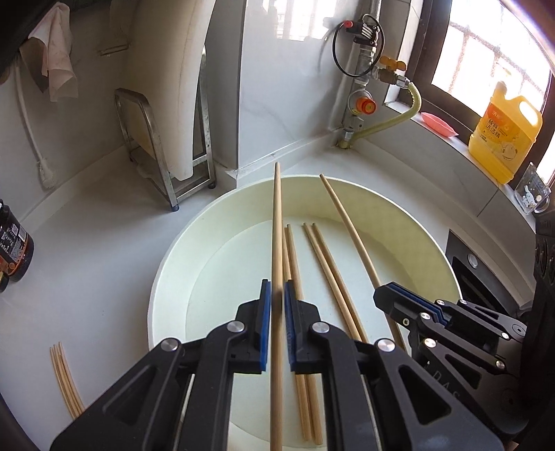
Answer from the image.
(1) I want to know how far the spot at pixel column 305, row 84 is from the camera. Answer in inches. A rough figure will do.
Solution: The spot at pixel column 305, row 84 sits about 11 in away.
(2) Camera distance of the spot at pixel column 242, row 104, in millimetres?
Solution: I'd say 220 mm.
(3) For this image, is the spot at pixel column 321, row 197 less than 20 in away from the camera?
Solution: yep
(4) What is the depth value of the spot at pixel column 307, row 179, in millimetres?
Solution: Estimated at 232 mm.
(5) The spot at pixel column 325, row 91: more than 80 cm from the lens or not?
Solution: nope
